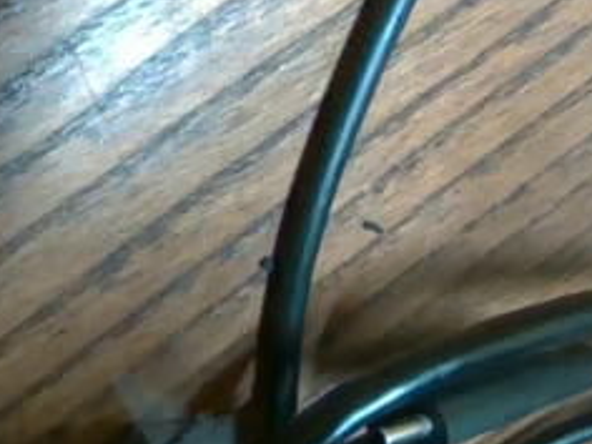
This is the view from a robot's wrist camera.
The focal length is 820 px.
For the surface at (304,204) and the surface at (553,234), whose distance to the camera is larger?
surface at (553,234)
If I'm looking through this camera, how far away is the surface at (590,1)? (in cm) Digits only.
10.0
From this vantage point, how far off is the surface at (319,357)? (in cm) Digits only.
10.3
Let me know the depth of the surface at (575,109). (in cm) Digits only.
10.6
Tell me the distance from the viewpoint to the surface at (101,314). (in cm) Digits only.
8.6
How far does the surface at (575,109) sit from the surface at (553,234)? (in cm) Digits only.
1.8
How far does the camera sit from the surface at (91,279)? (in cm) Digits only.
8.4
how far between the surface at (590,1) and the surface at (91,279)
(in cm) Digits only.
6.7
